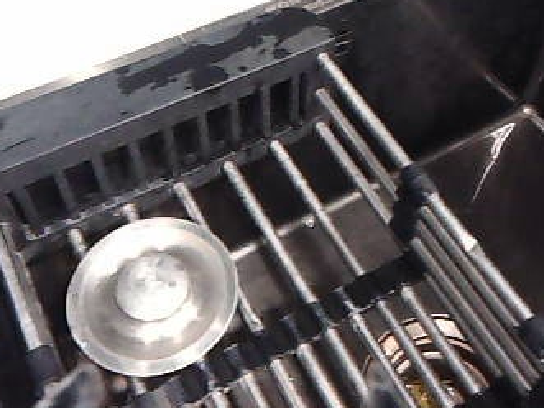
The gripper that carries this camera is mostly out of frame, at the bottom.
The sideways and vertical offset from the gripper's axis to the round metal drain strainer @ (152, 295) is 2.7 inches left and 7.4 inches down.
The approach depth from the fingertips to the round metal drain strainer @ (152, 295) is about 8.4 inches.
